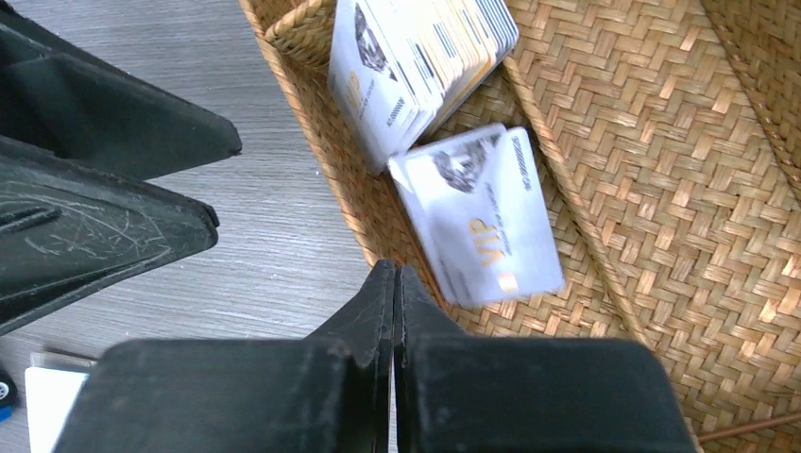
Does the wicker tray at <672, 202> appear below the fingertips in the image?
No.

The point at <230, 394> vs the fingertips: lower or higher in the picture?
In the picture, the point at <230, 394> appears lower than the fingertips.

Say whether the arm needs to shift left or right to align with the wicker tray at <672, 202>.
I'm going with right.

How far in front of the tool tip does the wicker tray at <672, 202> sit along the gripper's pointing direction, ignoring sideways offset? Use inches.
Approximately 1.8 inches.

